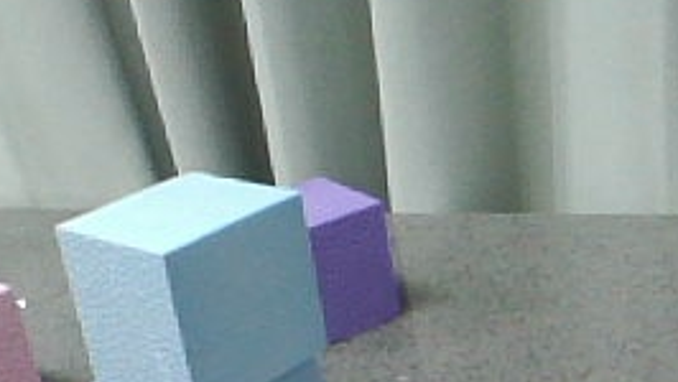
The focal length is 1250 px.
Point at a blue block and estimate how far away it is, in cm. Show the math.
Location: (189, 271)
Endpoints: (83, 325), (312, 264)
Apparent size = √((312 - 83)² + (325 - 264)²) = 237 px
Real size ≈ 8.1 cm
Depth = focal length × real size / apparent size = 1250 × 8.1 / 237 = 42.7 cm
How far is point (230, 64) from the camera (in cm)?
78.1
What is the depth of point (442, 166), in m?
0.731
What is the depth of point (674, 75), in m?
0.650
